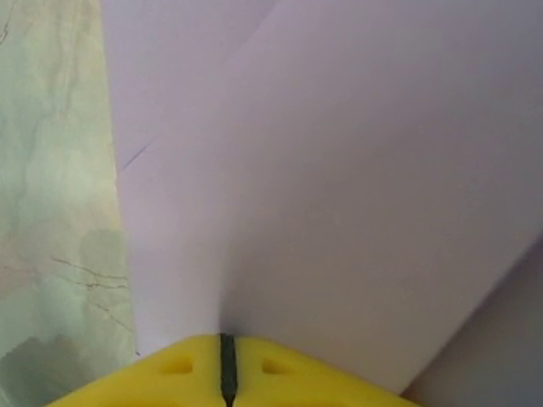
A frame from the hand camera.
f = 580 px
The range from the camera to the layered paper near (392, 86) is 6.3 cm.
From the lens, point (438, 154) is about 6.3 cm away.
Of point (133, 335) and point (318, 215), the more remote from the camera is point (133, 335).
Of point (144, 276) and point (379, 215), the shallower in depth is point (379, 215).
Seen from the camera, point (496, 358) lies at a depth of 6.9 cm.
From the lens, point (533, 324) is about 6.5 cm away.
